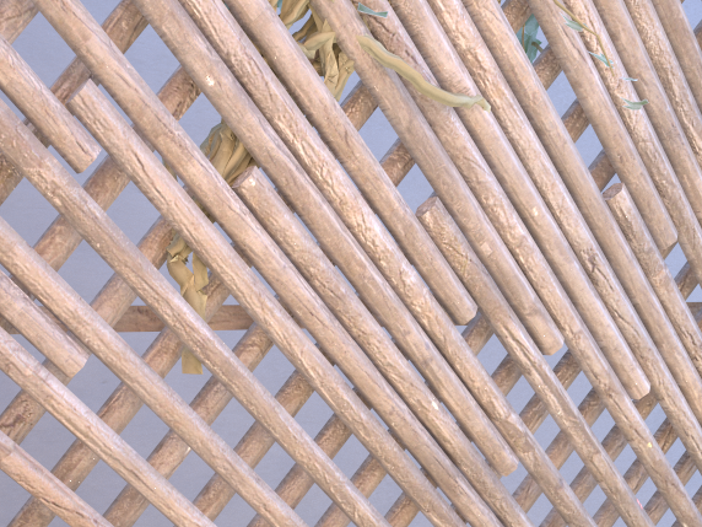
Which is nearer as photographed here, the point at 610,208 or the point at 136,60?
the point at 610,208

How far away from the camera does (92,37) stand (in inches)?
44.7

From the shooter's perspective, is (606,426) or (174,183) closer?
(174,183)

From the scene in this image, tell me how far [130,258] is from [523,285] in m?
0.53

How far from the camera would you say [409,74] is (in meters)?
1.30

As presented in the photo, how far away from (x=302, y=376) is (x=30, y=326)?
1.17ft

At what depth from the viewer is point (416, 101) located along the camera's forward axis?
4.43 feet

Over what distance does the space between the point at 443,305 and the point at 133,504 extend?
47 centimetres

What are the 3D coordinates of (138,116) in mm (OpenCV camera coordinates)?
(-212, -133, 1162)

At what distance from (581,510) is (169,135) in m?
0.76

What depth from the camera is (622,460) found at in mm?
3242

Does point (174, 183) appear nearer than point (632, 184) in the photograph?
Yes

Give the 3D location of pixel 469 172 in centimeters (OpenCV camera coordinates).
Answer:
(14, -10, 138)

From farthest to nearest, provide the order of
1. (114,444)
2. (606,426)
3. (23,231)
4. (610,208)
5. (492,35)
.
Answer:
(606,426) > (23,231) > (610,208) > (492,35) > (114,444)

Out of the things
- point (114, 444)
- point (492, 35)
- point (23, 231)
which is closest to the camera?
point (114, 444)

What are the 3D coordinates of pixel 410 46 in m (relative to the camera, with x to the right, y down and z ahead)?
(0.07, -0.22, 1.33)

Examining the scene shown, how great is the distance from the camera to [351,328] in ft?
4.23

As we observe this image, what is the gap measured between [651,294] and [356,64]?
53 centimetres

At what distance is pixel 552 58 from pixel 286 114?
439 millimetres

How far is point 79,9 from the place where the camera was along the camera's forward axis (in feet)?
3.72

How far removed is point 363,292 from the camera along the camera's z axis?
51.3 inches

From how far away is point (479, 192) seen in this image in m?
1.39

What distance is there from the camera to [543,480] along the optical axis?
4.76 ft
